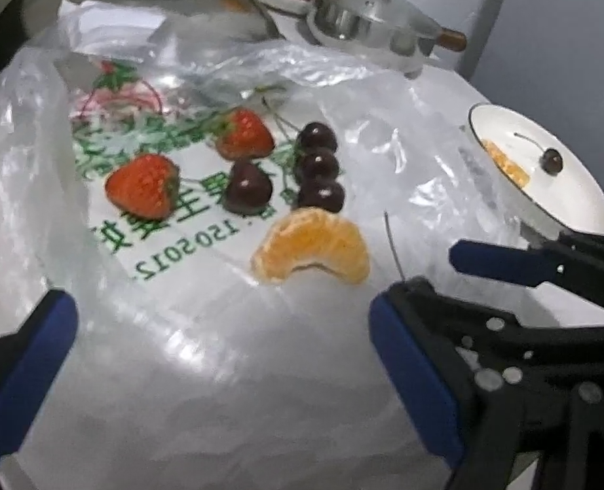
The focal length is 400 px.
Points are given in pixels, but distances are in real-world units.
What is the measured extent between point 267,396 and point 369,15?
13.93 inches

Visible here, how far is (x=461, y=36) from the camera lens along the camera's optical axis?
1.496ft

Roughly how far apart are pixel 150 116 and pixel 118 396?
169mm

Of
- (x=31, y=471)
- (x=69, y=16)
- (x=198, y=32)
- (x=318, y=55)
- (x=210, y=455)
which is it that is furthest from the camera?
(x=318, y=55)

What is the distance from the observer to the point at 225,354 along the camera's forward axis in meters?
0.166

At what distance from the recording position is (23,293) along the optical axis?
12.0 centimetres

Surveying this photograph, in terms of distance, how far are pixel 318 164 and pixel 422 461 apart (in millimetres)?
173

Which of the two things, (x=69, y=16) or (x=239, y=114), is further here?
(x=239, y=114)

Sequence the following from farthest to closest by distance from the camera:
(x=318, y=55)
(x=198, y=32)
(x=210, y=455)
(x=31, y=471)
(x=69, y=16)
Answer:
1. (x=318, y=55)
2. (x=198, y=32)
3. (x=69, y=16)
4. (x=210, y=455)
5. (x=31, y=471)

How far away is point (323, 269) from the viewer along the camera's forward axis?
0.213 m

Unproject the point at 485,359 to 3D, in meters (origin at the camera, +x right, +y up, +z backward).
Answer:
(0.069, -0.044, -0.135)

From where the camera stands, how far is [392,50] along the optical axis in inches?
14.94

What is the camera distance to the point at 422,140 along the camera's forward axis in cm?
26.0

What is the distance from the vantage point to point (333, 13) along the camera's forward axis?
14.46 inches

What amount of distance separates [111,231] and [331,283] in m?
0.116

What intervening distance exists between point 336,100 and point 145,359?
0.210 m

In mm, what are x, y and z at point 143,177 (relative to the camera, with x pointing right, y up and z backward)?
(-76, 32, -179)

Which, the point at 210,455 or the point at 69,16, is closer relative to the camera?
the point at 210,455

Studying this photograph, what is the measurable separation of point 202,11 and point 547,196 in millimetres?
358

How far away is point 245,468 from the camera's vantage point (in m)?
0.136

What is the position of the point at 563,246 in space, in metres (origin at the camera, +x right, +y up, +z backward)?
(0.137, -0.006, -0.177)

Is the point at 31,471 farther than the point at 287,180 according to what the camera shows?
No

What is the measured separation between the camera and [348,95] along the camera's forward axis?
0.267 metres
